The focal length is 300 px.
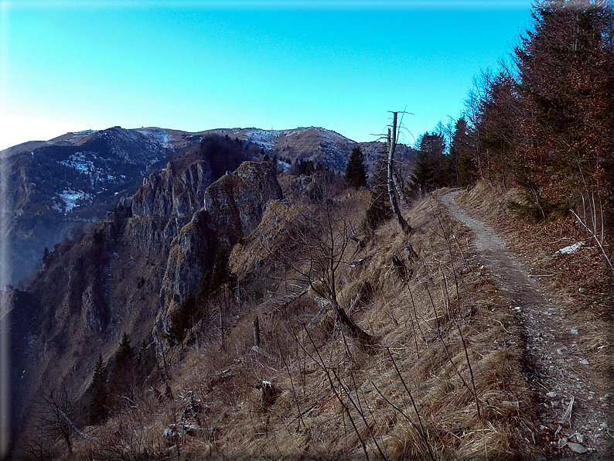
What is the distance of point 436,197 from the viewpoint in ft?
74.5

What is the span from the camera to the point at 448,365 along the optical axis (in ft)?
12.3

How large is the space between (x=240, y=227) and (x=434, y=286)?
144 feet

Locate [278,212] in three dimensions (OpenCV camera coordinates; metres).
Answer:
(-3.36, -2.11, 34.50)

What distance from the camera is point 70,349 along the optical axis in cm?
6331

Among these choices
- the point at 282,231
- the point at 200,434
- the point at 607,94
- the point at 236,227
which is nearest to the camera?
the point at 200,434

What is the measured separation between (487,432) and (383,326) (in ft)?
12.7

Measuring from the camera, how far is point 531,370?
10.6 feet

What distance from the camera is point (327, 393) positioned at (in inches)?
190

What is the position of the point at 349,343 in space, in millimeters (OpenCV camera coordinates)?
(826, 2165, 5727)

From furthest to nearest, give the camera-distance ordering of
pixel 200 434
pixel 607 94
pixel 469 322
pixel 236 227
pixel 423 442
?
pixel 236 227, pixel 607 94, pixel 200 434, pixel 469 322, pixel 423 442

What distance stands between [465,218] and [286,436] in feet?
41.6

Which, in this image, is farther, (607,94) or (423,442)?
(607,94)

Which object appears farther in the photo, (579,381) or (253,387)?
(253,387)

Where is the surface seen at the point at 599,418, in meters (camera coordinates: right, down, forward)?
(2.52, 1.61, 2.56)

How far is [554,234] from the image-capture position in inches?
296

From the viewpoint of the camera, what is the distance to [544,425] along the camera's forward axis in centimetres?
258

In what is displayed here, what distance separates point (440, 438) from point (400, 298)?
4659 millimetres

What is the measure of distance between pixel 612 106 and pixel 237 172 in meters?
46.6

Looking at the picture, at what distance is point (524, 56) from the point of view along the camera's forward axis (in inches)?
552

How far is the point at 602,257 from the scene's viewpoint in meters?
5.25

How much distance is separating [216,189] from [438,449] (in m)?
48.8

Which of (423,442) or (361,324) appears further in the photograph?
(361,324)
